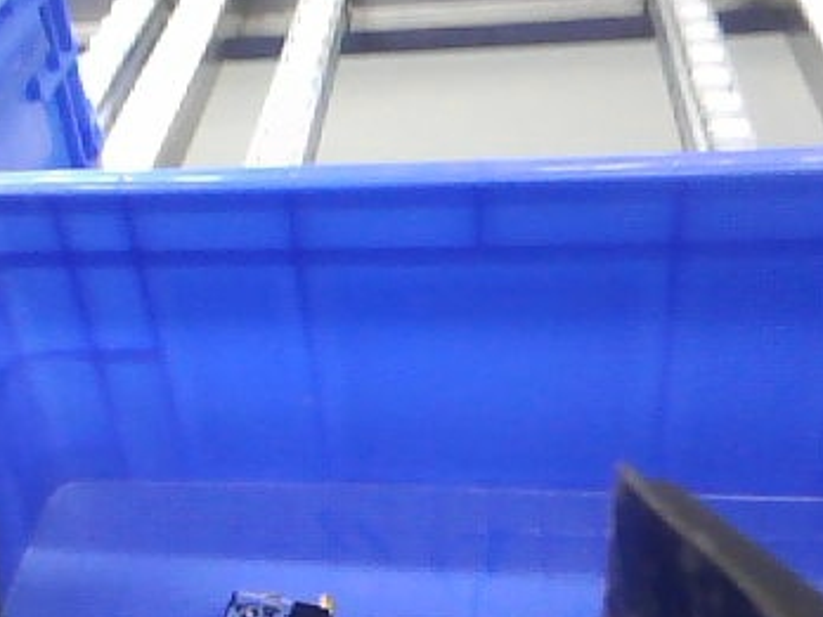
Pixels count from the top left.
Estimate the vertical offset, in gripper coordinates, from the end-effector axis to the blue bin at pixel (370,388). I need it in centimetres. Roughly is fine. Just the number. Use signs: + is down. 15
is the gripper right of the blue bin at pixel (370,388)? no
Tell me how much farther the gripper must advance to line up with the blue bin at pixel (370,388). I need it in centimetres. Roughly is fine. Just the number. 33
